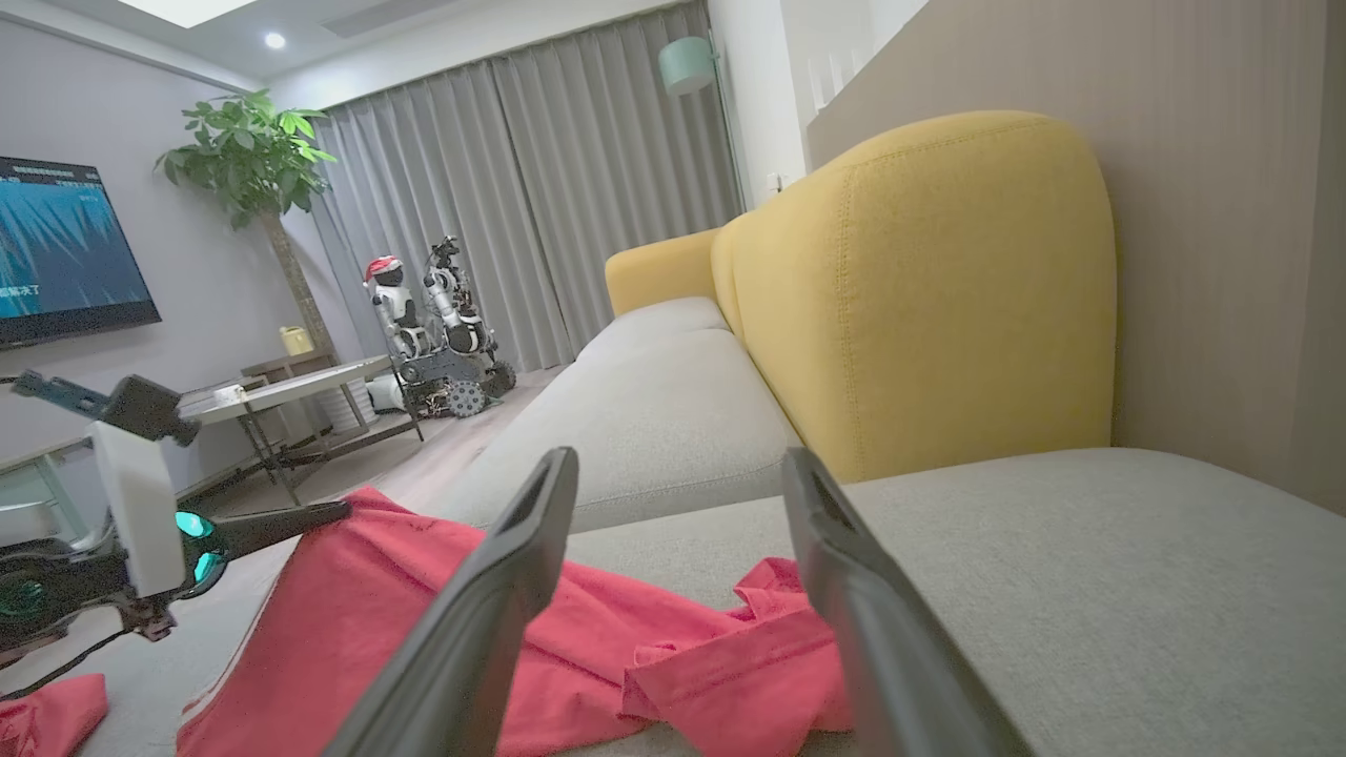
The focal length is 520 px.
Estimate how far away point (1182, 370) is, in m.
0.475
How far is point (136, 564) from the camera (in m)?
0.237
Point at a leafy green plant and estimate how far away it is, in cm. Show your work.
Location: (247, 160)
Edges: (229, 97), (259, 215)
Size in pixels = sqrt((259 - 229)^2 + (215 - 97)^2) = 122 px
Physical size ≈ 60.8 cm
Distance = focal length * physical size / size in pixels = 520 * 60.8 / 122 = 259.1 cm
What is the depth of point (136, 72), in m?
2.419
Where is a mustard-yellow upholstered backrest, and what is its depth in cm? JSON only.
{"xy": [916, 284], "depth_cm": 51.5}
